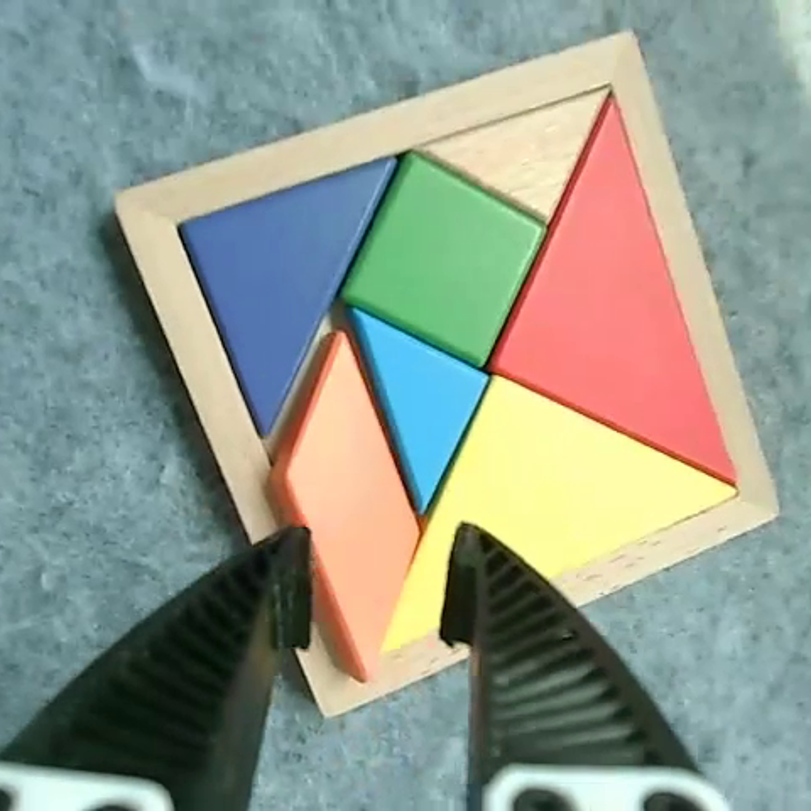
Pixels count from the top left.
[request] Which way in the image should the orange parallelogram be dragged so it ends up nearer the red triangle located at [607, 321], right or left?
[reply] right
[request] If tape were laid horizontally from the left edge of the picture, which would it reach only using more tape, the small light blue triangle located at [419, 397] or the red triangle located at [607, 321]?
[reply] the red triangle
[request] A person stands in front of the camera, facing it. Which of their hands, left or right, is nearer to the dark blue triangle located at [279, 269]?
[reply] right
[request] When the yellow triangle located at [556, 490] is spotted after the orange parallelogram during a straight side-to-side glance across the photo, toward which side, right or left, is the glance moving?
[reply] right
